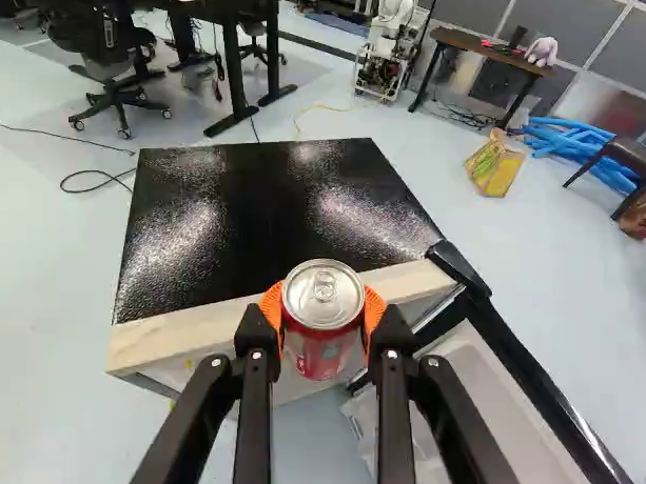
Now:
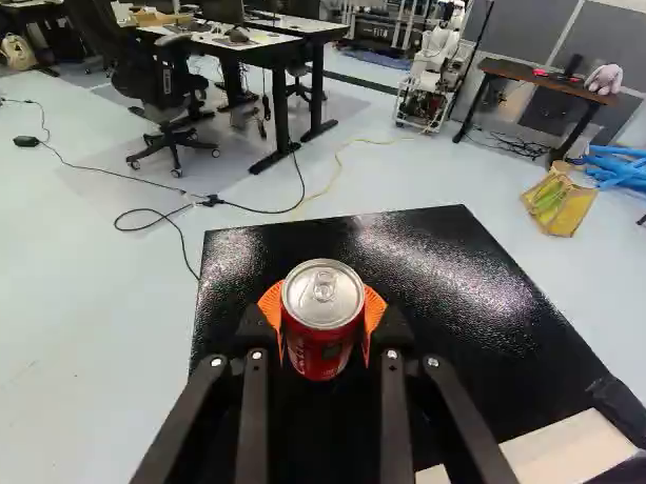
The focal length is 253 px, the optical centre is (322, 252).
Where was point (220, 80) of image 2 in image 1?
[170, 37]
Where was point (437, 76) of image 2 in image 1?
[393, 42]
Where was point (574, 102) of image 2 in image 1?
[516, 74]
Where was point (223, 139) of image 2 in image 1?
[175, 100]
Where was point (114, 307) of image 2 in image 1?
[67, 264]
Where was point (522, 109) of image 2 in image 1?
[471, 81]
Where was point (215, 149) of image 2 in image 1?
[166, 110]
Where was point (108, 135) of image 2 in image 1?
[46, 95]
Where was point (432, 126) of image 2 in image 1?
[389, 95]
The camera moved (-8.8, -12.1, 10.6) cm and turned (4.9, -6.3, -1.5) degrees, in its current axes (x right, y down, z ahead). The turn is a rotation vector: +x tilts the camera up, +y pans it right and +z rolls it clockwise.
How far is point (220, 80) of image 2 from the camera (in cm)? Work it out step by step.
Same point in image 1: (170, 37)
Lens distortion: small
With the camera's turn undone = (170, 37) rotated by (-4.9, 6.3, 1.5) degrees = (218, 79)
Parallax in x = 218 − 220 = -2 px, too small to triangulate
Depth ≈ 333.5 cm
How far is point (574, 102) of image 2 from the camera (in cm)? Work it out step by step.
Same point in image 1: (516, 74)
Lens distortion: too large to triangulate
Depth ≈ 226.2 cm
